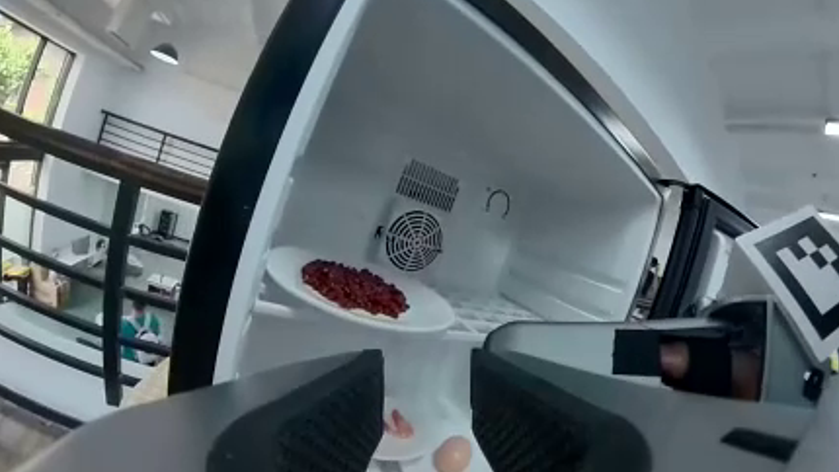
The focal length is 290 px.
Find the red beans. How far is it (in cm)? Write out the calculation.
Pixel: (354, 285)
Endpoints: (301, 276), (406, 302)
Size in pixels = √((406 − 301)² + (302 − 276)²) = 108 px
Real size ≈ 8.3 cm
Depth = focal length × real size ÷ size in pixels = 290 × 8.3 ÷ 108 = 22.3 cm
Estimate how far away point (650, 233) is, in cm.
29.9
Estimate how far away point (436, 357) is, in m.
0.435
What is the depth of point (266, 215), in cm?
11.5
